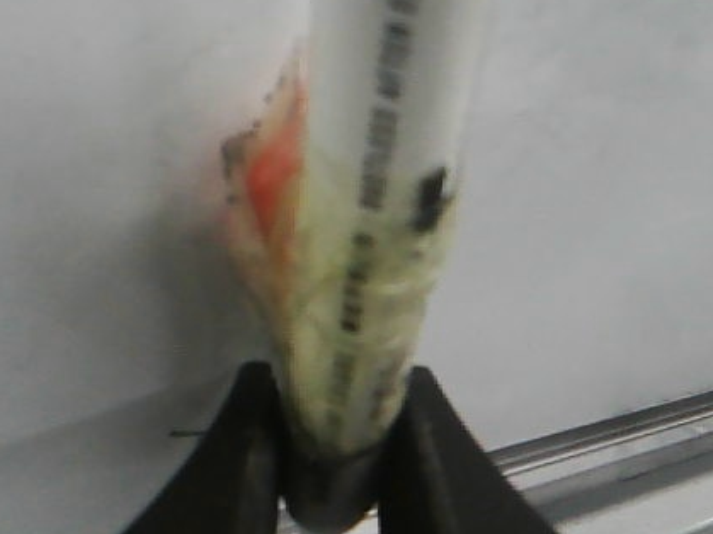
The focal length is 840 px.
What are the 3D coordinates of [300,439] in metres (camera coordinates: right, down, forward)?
(-0.006, 0.019, 0.093)

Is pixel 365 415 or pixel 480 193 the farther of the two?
pixel 480 193

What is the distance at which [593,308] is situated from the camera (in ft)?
0.472

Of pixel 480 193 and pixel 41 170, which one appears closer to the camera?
pixel 41 170

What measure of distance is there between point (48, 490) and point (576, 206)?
85 millimetres

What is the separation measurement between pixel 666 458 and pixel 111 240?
148mm

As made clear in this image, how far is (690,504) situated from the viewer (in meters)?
0.222

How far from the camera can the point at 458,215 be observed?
0.115 m

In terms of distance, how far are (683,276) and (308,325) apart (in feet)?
0.307

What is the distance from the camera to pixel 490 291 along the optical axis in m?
0.129

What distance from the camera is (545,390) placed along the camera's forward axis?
0.155m

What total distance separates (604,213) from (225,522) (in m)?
0.078

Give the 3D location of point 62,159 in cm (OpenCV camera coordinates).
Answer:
(-3.0, -1.1, 8.6)

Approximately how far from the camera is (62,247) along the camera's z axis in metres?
0.092

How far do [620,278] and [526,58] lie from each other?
5.3 cm

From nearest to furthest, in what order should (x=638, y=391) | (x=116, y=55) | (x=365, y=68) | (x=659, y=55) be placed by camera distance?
1. (x=365, y=68)
2. (x=116, y=55)
3. (x=659, y=55)
4. (x=638, y=391)

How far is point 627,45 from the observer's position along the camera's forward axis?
10.7 cm

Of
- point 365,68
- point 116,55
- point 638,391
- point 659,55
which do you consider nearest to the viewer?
point 365,68

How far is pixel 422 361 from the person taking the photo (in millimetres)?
133

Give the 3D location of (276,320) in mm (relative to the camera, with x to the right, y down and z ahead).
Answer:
(-8, 6, 88)

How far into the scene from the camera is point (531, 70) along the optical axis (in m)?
0.103
